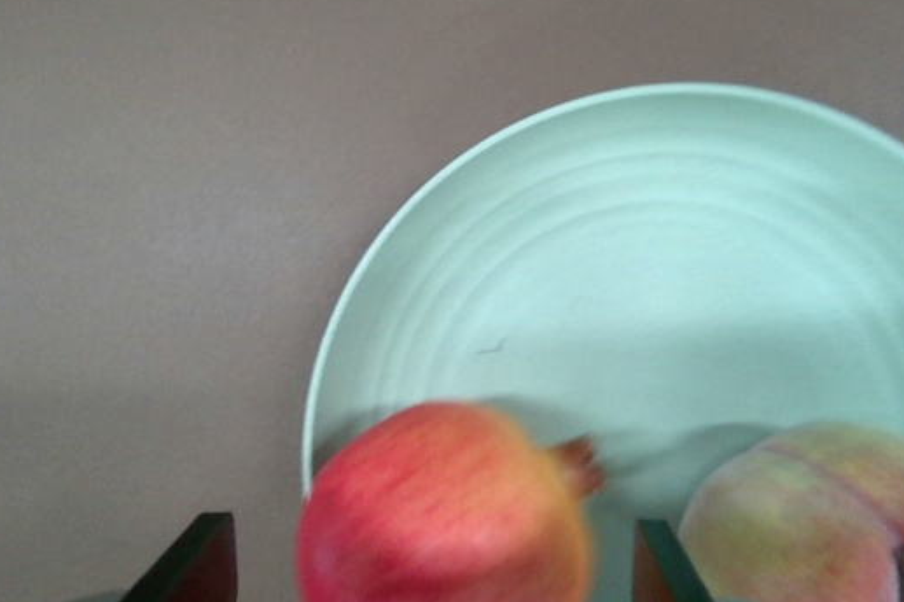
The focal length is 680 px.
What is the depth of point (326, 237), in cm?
24.4
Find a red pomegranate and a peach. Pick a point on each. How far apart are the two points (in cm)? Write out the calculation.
Red pomegranate: pixel (446, 564), depth ≈ 16.3 cm
Peach: pixel (850, 553), depth ≈ 16.4 cm
Gap in the image plane ≈ 9.9 cm
Depth gap = 16.4 − 16.3 = 0.1 cm
Total distance = √(gap in the image plane² + depth gap²) = √(9.9² + 0.1²) = 9.9 cm
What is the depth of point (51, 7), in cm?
25.5
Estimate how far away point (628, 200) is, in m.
0.228
